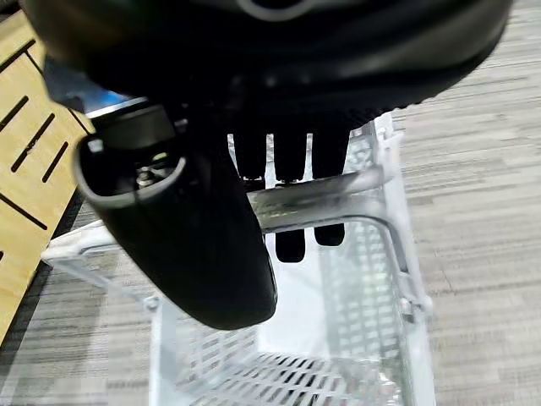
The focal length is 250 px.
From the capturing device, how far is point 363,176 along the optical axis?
0.320ft

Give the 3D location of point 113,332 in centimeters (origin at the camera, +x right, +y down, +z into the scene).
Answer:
(-41.5, 32.2, 67.7)

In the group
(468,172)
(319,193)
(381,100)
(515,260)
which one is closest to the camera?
(381,100)

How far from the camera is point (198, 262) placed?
0.064 meters

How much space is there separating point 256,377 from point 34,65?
119.7 centimetres

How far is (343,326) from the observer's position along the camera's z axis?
45.0 centimetres

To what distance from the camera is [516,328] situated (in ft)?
1.753

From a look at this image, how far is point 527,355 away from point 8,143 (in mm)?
1391

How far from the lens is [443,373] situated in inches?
20.16

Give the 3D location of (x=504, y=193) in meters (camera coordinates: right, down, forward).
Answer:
(0.673, -0.053, 0.727)

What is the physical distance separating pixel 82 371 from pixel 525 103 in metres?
1.662

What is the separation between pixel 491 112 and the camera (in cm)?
93.4

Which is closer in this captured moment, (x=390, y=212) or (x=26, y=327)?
(x=390, y=212)

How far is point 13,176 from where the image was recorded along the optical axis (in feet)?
2.394

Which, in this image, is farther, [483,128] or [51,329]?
[483,128]

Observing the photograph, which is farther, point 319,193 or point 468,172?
point 468,172

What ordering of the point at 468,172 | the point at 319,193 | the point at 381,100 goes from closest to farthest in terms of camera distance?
the point at 381,100
the point at 319,193
the point at 468,172

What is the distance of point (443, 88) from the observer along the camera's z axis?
0.202 feet

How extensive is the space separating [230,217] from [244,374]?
14.26 inches

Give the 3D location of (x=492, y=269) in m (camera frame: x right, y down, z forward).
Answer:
(0.538, 0.139, 0.612)

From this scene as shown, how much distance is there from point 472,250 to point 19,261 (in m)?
1.216

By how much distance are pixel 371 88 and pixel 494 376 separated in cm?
70.3

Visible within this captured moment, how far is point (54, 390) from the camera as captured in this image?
61.6cm
